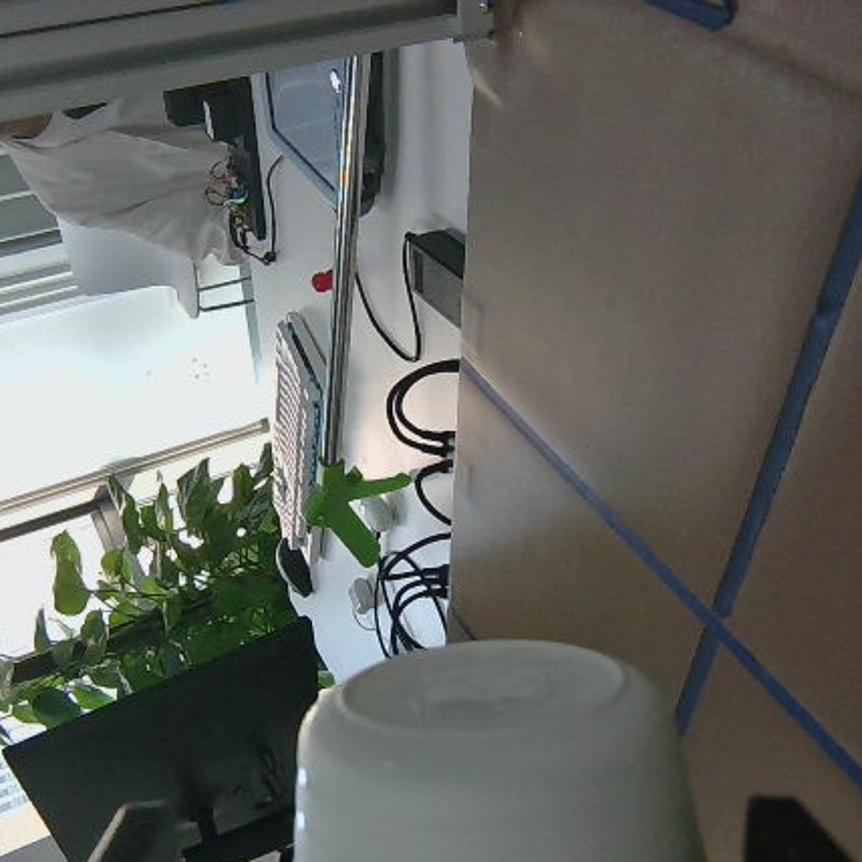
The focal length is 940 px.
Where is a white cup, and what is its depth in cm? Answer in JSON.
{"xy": [494, 814], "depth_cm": 12.2}
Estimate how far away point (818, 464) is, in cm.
35.1
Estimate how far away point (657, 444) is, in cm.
43.8
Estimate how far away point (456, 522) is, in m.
0.691
